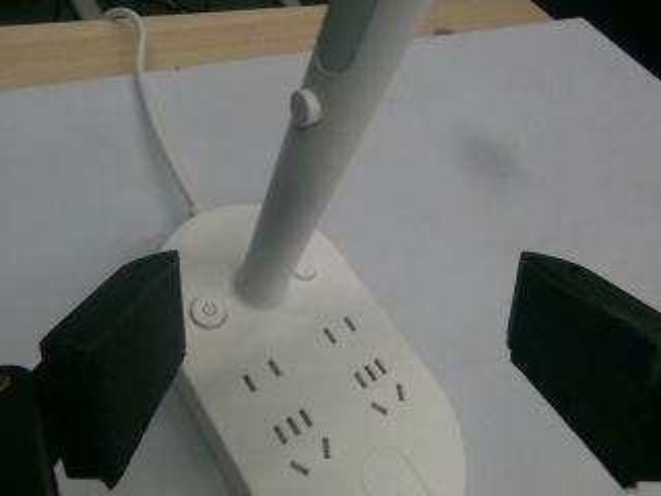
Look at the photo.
How far away from the viewer does the round power button located at (209, 311) sit (centimeters)? Answer in a sentence. From the look of it, the round power button located at (209, 311) is 19.3 centimeters from the camera.
Order point (569, 364) and point (114, 145) by distance to the camera: which is closest? Answer in a sentence. Out of point (569, 364) and point (114, 145), closest to the camera is point (569, 364).
distance from the round power button located at (209, 311) to point (577, 257) (centimeters)? Answer in a sentence. The segment joining the round power button located at (209, 311) and point (577, 257) has a length of 28.2 centimeters.
From the camera's point of view, is point (106, 195) more than 50 centimeters away? Return a boolean. false
